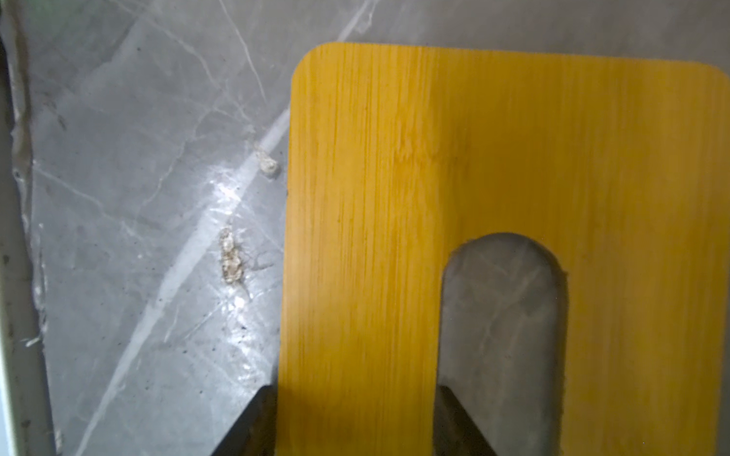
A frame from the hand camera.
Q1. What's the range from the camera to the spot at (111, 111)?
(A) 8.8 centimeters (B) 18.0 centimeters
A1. (A)

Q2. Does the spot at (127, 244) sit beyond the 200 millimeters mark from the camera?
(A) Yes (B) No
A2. (B)

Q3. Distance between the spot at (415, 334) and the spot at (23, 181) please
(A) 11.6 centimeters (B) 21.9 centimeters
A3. (A)

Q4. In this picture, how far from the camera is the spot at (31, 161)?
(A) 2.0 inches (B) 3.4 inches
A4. (B)

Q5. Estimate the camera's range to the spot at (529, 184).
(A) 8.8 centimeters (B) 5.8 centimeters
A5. (A)

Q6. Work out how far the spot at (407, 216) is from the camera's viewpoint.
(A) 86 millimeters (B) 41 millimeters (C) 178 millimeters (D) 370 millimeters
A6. (A)

